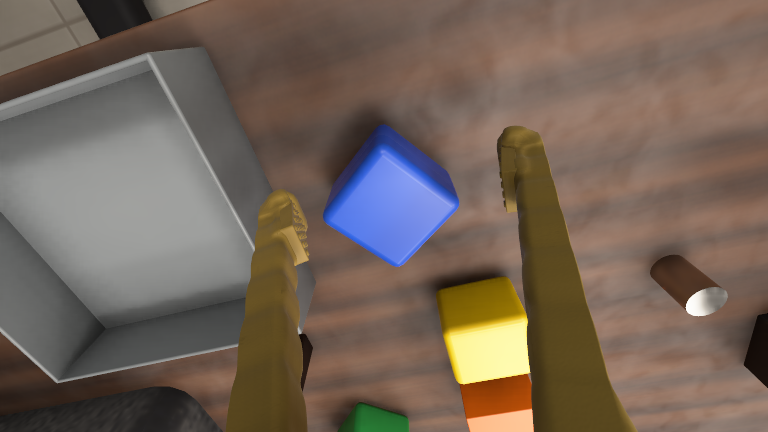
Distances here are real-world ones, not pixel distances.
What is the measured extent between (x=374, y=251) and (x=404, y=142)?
0.224ft

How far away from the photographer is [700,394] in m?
0.35

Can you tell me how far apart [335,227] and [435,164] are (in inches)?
2.97

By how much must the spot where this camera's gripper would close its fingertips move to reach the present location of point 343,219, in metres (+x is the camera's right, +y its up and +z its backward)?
(-0.029, -0.019, -0.028)

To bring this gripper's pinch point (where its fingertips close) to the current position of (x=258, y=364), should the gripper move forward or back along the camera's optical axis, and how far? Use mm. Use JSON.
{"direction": "back", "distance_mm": 90}

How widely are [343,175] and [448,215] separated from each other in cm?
7.0

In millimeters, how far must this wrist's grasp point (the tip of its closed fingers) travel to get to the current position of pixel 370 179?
21

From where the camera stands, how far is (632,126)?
0.22 meters

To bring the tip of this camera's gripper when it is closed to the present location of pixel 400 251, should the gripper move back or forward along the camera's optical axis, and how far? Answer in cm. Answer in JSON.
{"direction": "forward", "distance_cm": 3.8}

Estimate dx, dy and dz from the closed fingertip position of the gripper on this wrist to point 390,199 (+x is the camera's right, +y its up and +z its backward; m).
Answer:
(-0.002, -0.008, -0.022)

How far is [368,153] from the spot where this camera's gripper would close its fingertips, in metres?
0.03

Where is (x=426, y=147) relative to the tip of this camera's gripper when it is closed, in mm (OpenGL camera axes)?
(22, 28, -59)

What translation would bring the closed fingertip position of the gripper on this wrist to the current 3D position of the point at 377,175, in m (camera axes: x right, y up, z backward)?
(-0.009, 0.005, -0.015)

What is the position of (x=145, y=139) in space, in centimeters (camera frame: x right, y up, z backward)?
(-15.5, 5.0, -22.8)

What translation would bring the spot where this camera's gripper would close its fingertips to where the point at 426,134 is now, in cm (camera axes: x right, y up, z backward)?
(2.1, 3.6, -5.5)

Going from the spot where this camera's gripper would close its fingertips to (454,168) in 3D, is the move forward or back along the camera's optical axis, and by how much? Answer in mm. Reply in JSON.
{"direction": "forward", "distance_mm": 65}

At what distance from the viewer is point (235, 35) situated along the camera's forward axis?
0.20m

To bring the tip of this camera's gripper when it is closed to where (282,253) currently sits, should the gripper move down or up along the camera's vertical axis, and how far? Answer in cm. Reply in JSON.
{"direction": "down", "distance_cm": 3.0}

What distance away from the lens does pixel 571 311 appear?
70 mm

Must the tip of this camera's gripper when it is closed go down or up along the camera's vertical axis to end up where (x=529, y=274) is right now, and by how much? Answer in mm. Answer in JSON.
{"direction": "down", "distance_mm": 30}
